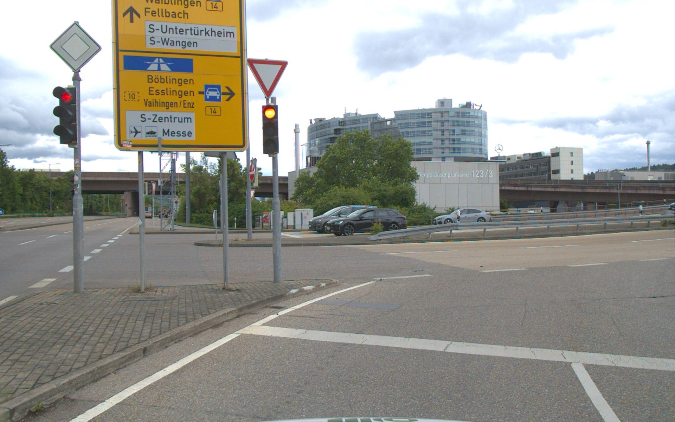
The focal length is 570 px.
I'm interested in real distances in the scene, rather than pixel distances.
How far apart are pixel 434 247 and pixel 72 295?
15377 mm

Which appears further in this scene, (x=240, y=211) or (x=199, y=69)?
(x=240, y=211)

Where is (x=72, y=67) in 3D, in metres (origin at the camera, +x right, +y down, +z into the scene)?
(-4.54, -2.24, 9.52)

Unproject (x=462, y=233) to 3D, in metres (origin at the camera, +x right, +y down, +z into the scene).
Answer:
(6.41, 1.31, 30.44)

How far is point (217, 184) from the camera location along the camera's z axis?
56.4 meters

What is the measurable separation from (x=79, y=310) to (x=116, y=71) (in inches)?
158

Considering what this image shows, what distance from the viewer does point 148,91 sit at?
9791 mm

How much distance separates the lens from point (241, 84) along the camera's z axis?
33.7 feet

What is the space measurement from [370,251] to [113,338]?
573 inches

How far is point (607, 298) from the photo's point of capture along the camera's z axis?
968 cm

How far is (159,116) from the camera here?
32.3ft

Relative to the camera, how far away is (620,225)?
32.3 meters

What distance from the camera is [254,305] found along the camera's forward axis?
27.2 ft

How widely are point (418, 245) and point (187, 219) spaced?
44.9 metres

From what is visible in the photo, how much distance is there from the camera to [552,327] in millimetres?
7371

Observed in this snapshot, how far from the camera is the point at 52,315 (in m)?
7.22

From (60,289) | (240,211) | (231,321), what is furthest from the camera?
(240,211)

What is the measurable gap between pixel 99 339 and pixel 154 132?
465cm

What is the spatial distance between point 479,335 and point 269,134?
18.9 feet

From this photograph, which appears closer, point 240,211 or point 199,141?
point 199,141

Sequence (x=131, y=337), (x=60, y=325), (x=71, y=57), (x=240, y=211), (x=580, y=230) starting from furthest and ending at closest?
(x=240, y=211) > (x=580, y=230) > (x=71, y=57) > (x=60, y=325) > (x=131, y=337)

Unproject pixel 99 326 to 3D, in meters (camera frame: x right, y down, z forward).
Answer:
(-2.88, 1.33, 6.69)
